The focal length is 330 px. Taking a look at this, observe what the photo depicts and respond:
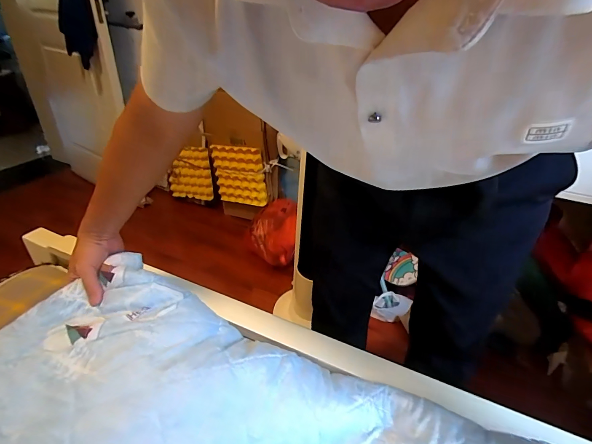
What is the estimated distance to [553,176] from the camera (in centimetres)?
45.2

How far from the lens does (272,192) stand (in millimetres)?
1674

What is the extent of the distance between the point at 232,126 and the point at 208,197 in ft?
1.45

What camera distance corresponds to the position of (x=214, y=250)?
70.80 inches

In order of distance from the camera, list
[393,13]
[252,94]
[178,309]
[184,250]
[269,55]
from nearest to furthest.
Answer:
[393,13], [269,55], [252,94], [178,309], [184,250]

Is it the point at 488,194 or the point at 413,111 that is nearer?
the point at 413,111

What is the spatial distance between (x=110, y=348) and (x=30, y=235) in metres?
0.56

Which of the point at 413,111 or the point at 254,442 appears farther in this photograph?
the point at 254,442

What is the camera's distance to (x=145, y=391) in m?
0.44

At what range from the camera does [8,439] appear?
0.42 metres

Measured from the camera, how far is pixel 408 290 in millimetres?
1272

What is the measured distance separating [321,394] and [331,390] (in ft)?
0.07

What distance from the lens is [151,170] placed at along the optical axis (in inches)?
19.23

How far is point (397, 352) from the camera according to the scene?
118.5 centimetres

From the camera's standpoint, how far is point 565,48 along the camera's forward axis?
0.18 m

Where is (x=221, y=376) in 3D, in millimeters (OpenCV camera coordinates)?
(-103, 215, 464)

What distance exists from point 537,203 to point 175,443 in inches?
22.97

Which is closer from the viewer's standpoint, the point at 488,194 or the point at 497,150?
the point at 497,150

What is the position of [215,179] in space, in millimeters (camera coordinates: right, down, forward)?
(-437, -230, 1809)

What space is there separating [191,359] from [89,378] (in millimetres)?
134

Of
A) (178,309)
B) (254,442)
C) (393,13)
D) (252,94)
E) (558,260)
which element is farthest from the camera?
(558,260)

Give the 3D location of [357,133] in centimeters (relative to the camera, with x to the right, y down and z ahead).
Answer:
(5.0, -7.2, 27.3)
